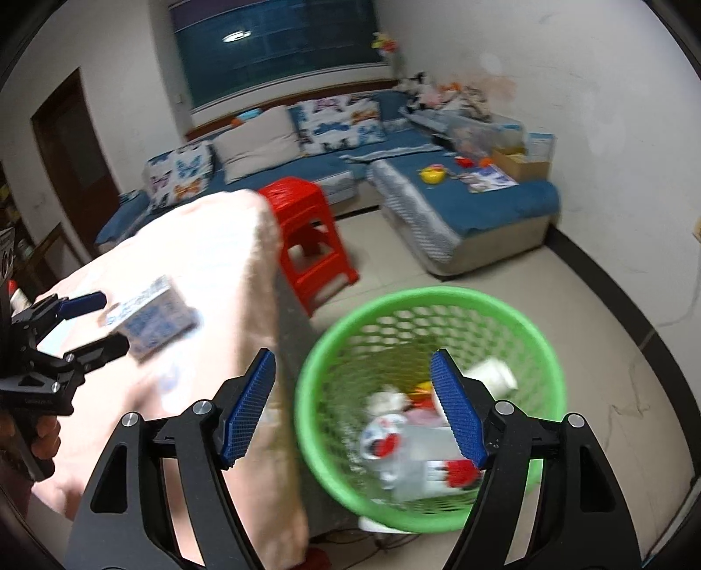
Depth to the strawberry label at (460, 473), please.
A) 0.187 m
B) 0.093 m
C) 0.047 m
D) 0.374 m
A) 0.187 m
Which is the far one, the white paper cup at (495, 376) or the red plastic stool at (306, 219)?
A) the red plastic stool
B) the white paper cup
A) the red plastic stool
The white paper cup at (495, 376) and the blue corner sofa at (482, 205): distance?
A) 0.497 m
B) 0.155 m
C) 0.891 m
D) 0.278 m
C) 0.891 m
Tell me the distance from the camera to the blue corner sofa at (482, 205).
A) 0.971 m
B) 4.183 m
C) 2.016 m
A) 0.971 m
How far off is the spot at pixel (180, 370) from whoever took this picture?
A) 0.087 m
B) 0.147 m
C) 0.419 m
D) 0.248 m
D) 0.248 m
